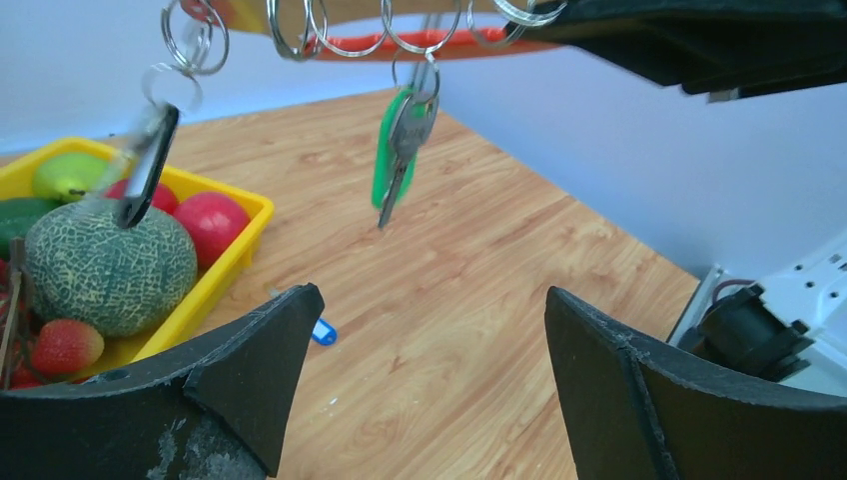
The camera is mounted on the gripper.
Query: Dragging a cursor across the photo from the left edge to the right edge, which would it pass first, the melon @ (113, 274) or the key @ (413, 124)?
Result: The melon
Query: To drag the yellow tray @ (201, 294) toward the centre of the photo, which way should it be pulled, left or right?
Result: Right
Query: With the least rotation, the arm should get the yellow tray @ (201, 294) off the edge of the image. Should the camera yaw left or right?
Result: Right
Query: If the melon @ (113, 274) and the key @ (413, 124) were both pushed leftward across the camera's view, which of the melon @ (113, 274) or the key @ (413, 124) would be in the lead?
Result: The melon
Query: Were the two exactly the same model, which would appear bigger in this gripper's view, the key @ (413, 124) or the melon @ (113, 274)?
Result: The key
